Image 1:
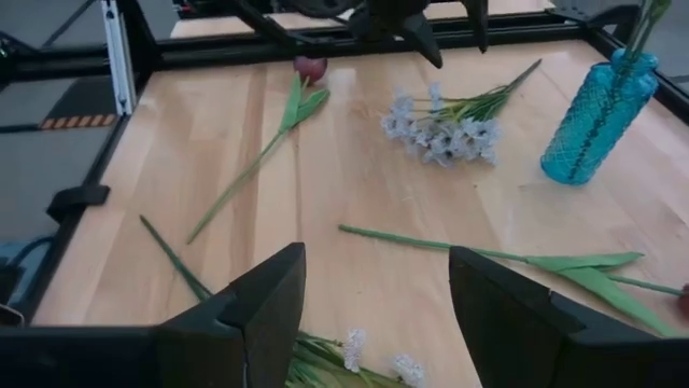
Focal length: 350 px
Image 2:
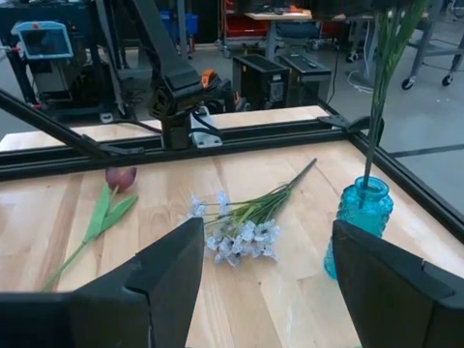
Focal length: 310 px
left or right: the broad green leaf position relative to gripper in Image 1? right
